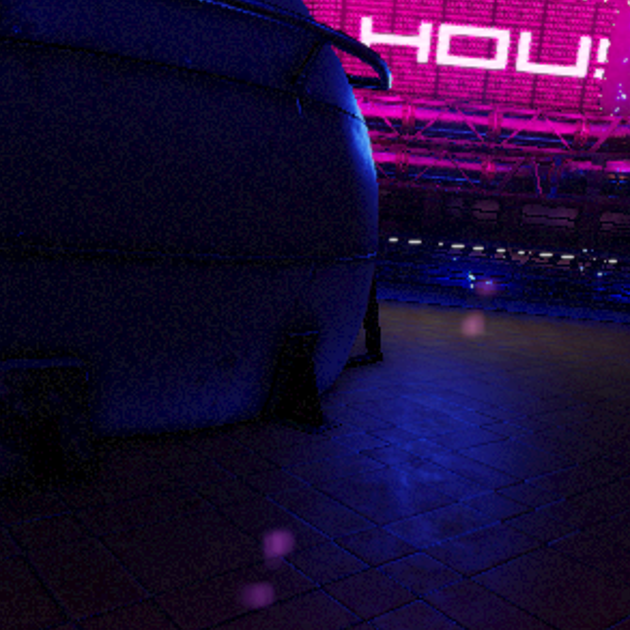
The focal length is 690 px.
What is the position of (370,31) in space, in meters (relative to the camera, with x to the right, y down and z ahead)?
(3.53, -16.00, 42.68)

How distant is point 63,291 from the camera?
589cm

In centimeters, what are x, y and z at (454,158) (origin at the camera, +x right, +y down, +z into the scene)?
(873, -926, 4317)

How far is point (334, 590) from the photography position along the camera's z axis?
4050mm

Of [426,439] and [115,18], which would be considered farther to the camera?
[426,439]

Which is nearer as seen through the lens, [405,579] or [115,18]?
[405,579]

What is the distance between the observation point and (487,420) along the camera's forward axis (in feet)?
25.7

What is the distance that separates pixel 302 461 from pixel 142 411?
1.55 meters

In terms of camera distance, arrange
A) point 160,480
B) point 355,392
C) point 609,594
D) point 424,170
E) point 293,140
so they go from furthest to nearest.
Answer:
1. point 424,170
2. point 355,392
3. point 293,140
4. point 160,480
5. point 609,594

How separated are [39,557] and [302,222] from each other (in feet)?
12.8

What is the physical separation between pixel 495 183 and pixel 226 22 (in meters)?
36.8

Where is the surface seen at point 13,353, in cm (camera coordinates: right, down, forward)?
(-243, 37, 596)

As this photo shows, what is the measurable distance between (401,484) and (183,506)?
1.83 metres

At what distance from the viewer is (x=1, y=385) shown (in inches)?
211

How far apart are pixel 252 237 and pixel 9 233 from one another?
1944mm

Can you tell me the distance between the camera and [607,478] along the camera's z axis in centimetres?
617

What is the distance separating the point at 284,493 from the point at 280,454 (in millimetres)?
883

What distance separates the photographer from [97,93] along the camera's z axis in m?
5.92

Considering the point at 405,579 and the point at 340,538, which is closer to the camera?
the point at 405,579

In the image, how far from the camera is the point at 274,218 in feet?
22.0

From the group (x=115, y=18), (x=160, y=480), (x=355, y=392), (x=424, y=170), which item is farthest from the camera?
(x=424, y=170)

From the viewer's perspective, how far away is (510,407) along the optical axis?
27.7ft

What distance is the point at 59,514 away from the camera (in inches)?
194
